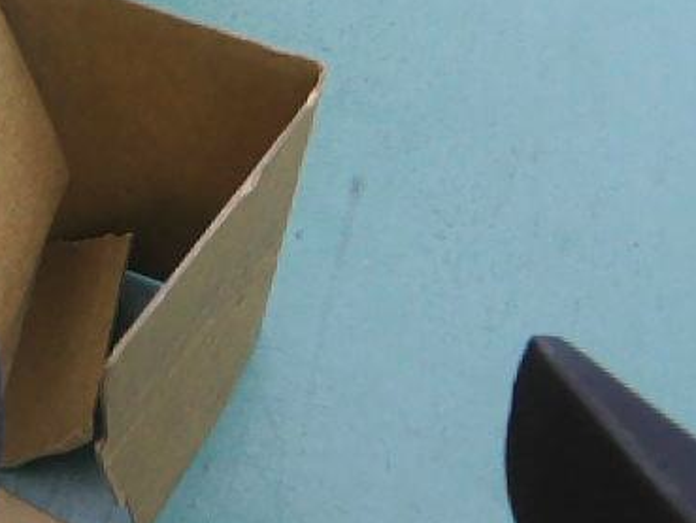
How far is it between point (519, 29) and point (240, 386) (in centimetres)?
23.6

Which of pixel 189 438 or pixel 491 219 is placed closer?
pixel 189 438

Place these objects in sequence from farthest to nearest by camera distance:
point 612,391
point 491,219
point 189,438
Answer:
point 491,219 → point 189,438 → point 612,391

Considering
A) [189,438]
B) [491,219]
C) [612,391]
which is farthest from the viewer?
[491,219]

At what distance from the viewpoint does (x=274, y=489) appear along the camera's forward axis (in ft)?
1.286

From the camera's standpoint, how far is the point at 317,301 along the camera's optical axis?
16.57 inches

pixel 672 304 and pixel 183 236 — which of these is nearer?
pixel 183 236

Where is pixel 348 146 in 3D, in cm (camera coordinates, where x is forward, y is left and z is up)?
(44.8, 0.0, 5.5)

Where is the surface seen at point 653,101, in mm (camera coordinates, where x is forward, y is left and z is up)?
(487, -153, 82)

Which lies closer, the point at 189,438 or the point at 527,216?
the point at 189,438

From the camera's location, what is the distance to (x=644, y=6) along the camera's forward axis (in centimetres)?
50.7

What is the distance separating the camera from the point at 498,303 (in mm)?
436

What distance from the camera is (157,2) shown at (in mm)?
456

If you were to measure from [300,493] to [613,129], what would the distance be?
0.771 feet

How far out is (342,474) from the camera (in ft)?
1.310

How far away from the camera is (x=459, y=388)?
1.380ft

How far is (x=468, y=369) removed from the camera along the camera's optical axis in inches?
16.68

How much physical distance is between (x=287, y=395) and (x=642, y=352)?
0.525 ft

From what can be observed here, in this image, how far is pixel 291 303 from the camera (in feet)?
1.369

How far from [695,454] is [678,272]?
37.9 cm

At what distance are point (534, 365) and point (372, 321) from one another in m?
0.307

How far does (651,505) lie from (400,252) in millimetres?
346

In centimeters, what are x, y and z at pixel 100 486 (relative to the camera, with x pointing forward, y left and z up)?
(37.8, 9.9, -8.9)
